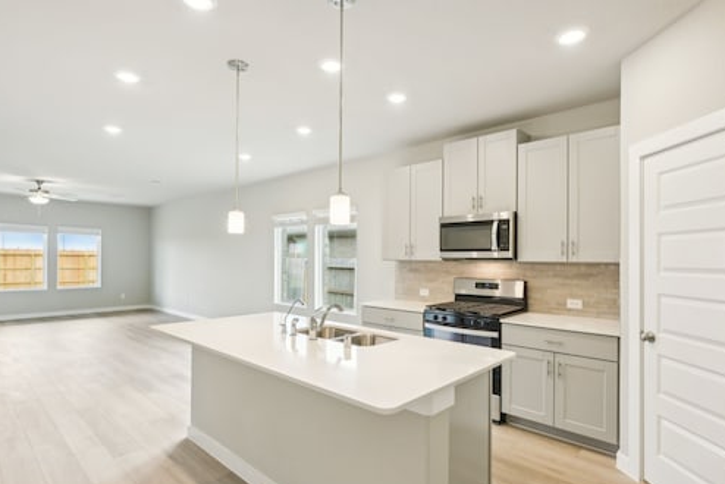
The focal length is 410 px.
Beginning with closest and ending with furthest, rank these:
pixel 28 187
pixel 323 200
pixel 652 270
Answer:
pixel 652 270, pixel 323 200, pixel 28 187

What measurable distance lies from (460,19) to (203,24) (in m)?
1.44

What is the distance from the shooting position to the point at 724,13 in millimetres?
2059

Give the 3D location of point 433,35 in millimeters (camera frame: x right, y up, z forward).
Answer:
(420, 1216, 2490)

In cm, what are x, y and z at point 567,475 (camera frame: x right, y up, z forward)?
(132, -152, 264)

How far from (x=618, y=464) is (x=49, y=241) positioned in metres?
10.9

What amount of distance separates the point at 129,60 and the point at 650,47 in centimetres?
330

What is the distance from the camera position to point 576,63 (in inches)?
112

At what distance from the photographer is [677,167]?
7.72ft

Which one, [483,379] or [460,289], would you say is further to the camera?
[460,289]

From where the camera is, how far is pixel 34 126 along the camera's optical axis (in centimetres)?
417

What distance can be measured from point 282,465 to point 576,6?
2980mm

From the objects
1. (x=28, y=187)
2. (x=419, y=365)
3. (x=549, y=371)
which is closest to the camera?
(x=419, y=365)

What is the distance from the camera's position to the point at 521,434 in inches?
129

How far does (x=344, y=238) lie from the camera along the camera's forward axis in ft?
19.4

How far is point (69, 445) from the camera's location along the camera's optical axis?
303cm

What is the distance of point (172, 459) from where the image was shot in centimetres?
284

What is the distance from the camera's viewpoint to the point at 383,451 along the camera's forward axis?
6.05 feet

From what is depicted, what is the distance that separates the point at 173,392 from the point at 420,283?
114 inches

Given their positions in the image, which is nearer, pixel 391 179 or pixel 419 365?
pixel 419 365

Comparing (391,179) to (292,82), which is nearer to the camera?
(292,82)

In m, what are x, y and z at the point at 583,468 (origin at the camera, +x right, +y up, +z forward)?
(1.48, -1.52, 2.73)

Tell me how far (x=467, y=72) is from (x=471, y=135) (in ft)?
4.78
